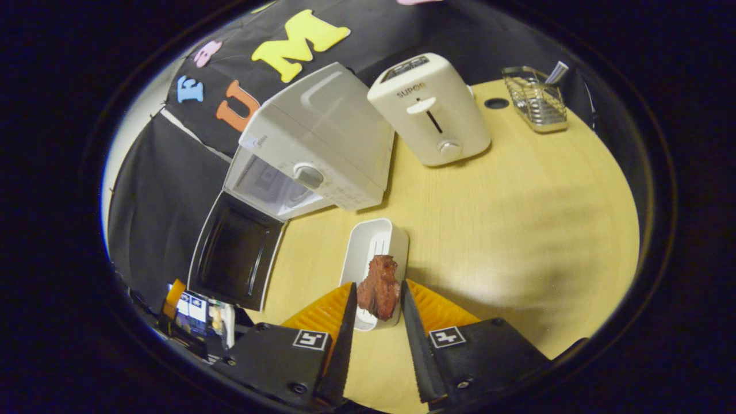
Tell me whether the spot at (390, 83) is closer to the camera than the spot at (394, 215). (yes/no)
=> yes
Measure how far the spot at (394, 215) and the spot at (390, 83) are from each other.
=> approx. 216 millimeters
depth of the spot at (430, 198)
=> approx. 252 millimeters
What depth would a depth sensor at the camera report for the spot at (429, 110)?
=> approx. 178 millimeters
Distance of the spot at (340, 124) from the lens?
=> approx. 240 millimeters
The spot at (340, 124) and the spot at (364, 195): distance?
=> approx. 127 millimeters
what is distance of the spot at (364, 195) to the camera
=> approx. 278 millimeters
